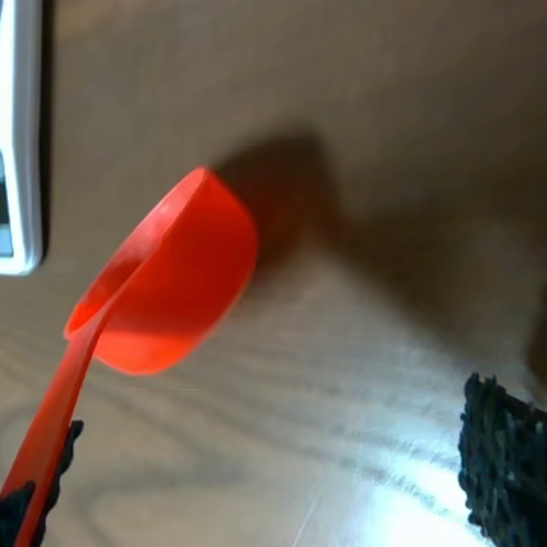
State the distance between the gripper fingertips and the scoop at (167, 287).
4.8 centimetres.
